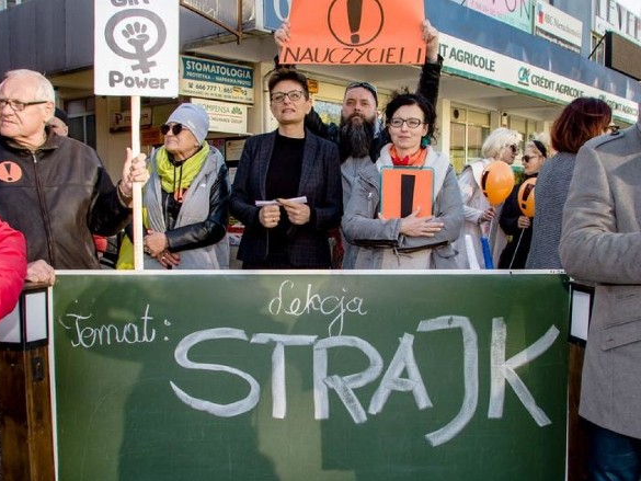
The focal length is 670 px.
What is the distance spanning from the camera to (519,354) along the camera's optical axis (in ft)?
8.43

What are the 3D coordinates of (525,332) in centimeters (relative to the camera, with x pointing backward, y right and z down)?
(-257, 80, 36)

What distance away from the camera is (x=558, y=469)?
2.58 metres

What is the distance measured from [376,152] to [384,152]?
680mm

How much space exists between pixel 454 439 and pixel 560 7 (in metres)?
18.8

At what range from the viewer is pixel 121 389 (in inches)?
99.6

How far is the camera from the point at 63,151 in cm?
292

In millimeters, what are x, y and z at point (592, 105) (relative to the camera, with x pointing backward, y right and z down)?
(-3361, 1370, -678)

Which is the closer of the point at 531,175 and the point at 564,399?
the point at 564,399

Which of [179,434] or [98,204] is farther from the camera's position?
[98,204]

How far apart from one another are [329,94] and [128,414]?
9.92m

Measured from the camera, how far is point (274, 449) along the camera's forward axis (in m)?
2.53

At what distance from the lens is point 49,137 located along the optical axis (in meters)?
2.94

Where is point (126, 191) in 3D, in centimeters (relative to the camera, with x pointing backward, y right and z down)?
(-296, -85, -21)

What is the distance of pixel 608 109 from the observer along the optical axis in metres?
3.36

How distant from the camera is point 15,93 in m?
2.74

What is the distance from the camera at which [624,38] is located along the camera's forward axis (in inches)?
729

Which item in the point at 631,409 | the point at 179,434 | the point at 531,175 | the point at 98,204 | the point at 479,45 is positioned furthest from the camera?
the point at 479,45

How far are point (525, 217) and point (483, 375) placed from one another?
3323mm

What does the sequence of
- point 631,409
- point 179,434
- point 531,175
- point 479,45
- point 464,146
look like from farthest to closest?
point 464,146, point 479,45, point 531,175, point 179,434, point 631,409

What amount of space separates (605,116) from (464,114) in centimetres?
1299

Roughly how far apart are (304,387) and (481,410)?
2.27ft

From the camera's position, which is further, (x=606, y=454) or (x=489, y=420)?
(x=489, y=420)
